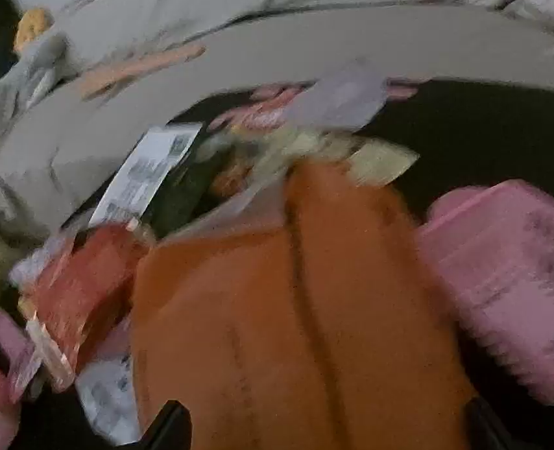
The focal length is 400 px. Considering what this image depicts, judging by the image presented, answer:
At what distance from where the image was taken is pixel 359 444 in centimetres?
9.0

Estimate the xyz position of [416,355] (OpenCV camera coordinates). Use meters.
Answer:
(0.038, 0.035, 0.100)

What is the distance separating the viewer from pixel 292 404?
0.336 feet

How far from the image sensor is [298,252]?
13.3cm

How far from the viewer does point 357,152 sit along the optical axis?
0.228m

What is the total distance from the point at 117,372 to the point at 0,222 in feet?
5.538

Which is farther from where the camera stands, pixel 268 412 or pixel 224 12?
pixel 224 12

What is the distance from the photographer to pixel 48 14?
167.1cm

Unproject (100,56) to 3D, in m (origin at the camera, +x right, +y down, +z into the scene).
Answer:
(-0.690, -0.680, 1.365)

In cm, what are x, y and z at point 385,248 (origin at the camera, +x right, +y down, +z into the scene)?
(3.4, 0.7, 12.3)

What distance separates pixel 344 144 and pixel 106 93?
931 mm

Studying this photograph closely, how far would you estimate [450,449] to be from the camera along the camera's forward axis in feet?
0.268

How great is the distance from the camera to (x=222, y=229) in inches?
5.97

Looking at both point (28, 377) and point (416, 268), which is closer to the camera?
point (416, 268)

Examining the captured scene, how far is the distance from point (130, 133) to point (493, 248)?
0.658 meters

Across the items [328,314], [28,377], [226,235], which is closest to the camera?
[328,314]

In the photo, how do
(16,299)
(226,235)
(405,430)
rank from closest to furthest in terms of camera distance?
(405,430) < (226,235) < (16,299)

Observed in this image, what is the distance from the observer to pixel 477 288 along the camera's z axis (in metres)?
0.152

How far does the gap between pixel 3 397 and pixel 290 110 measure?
0.941 feet

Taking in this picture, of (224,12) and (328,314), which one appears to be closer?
(328,314)

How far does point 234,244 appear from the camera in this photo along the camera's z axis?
14.7 cm

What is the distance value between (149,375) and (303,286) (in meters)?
0.064

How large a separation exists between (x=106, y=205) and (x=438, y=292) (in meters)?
0.204
